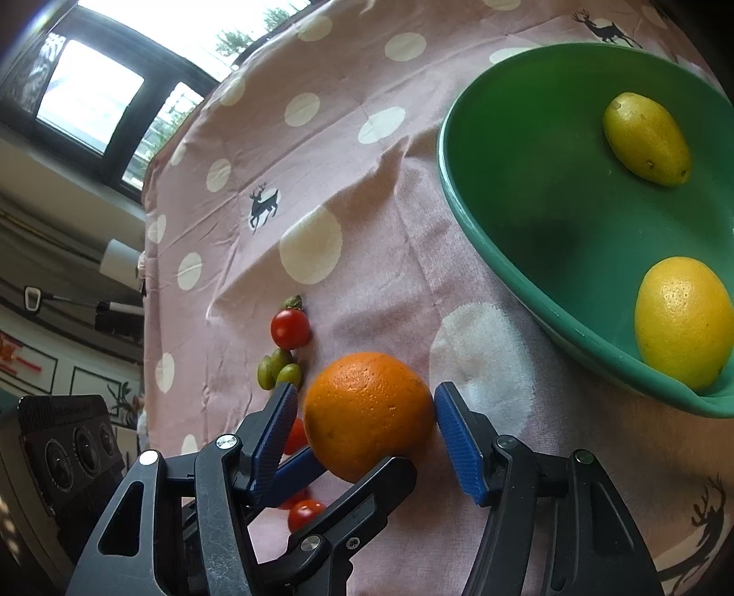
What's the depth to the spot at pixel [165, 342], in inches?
About 16.5 inches

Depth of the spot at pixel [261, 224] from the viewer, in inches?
About 13.8 inches

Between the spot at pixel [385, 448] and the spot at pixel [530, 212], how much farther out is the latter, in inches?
About 1.1 inches

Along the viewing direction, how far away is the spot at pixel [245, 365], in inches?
About 10.3 inches

